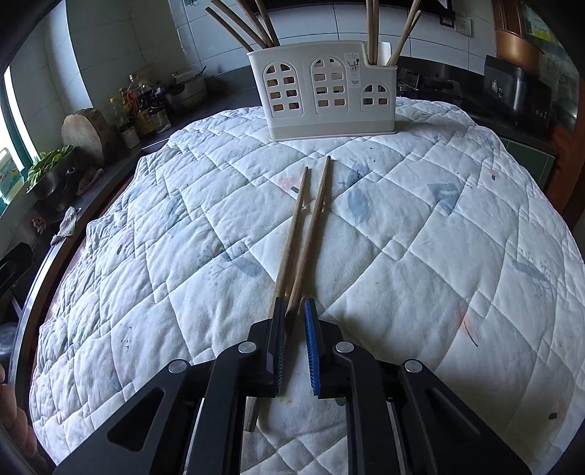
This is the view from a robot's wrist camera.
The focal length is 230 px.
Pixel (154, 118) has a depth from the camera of 62.4 cm.
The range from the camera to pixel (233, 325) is 13.9 cm.
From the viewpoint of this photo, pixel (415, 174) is 20.9 cm away.
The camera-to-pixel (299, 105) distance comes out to 25.9 cm.
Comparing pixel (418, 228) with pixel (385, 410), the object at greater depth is pixel (418, 228).
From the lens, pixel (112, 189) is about 50.6 cm away.
